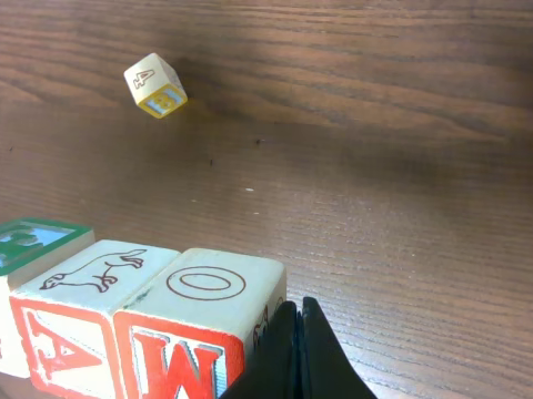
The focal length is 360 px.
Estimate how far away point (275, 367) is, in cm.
6.1
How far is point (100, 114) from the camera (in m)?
0.302
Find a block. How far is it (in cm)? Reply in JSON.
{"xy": [192, 320], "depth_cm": 7.3}
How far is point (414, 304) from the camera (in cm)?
21.7
